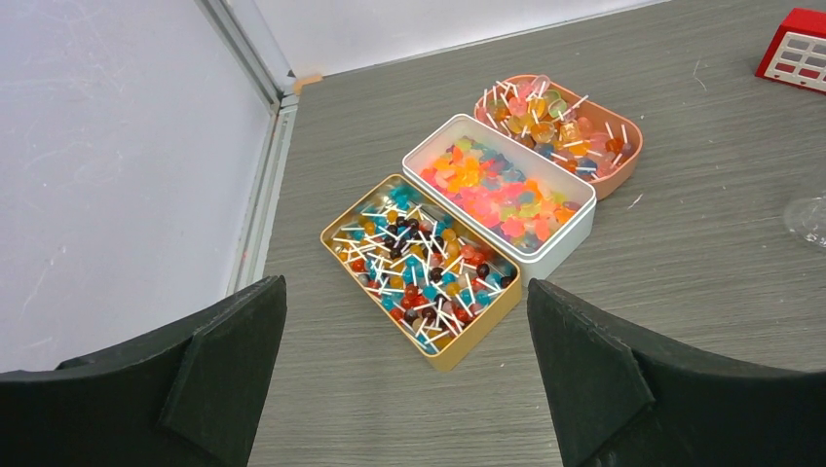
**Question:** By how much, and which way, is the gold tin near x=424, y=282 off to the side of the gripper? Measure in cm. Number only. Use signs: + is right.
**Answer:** 1.4

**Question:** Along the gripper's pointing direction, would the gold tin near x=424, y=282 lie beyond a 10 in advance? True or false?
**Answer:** false

